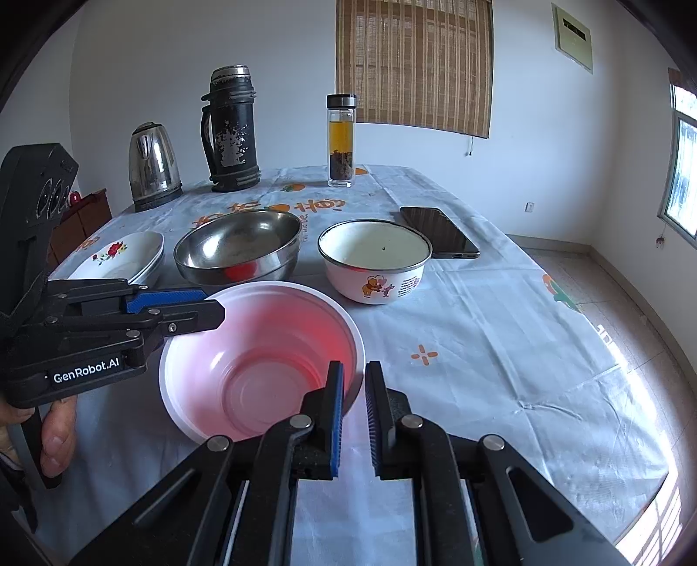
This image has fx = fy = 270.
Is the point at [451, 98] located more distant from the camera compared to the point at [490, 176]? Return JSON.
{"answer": false}
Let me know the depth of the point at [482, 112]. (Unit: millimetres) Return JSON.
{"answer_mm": 1484}
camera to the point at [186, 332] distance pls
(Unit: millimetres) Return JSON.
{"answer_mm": 132}
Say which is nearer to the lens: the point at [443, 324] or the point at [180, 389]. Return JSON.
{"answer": "point at [180, 389]"}
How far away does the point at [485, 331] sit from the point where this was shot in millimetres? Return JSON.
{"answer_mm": 223}
